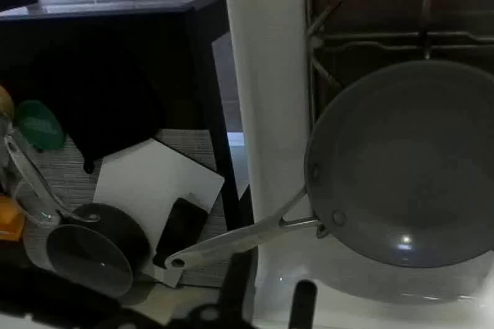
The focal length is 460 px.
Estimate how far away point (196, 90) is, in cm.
56.7
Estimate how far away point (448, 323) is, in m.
0.578
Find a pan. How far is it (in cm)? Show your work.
Location: (425, 154)
Edges: (355, 82), (356, 251)
Span in the image = √((356 - 355)² + (251 - 82)²) = 169 px
Physical span ≈ 17.4 cm
Distance = focal length × physical span / span in the image = 460 × 17.4 / 169 = 47.4 cm
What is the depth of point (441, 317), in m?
0.582
